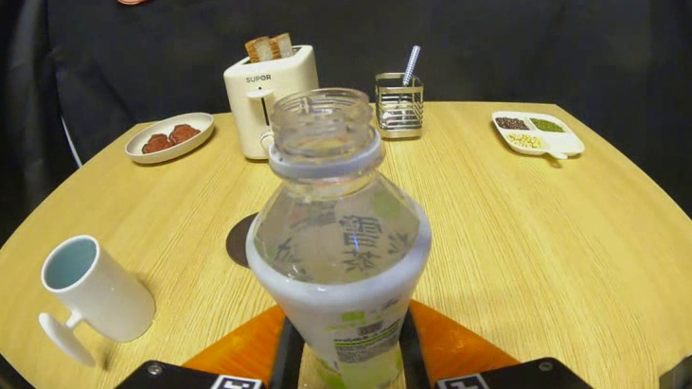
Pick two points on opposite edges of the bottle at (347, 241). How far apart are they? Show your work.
Real size ≈ 5.4 cm
Opposite edges: (251, 224), (428, 256)
Size in pixels = sqrt((428 - 251)^2 + (256 - 224)^2) = 180 px
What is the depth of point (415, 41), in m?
0.57
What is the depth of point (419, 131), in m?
0.48
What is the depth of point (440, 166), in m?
0.41
